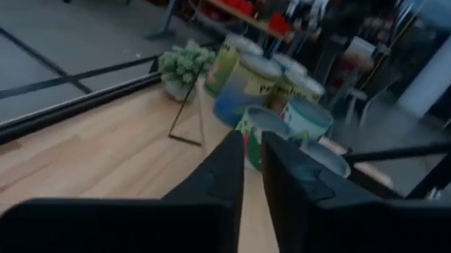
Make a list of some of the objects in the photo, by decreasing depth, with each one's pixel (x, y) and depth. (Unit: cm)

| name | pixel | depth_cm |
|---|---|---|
| red storage bin | [244, 6] | 335.1 |
| red storage bin | [277, 23] | 325.9 |
| green potted plant | [179, 66] | 66.4 |
| metal tin can | [286, 63] | 49.3 |
| metal tin can | [228, 57] | 44.6 |
| metal tin can | [252, 80] | 38.1 |

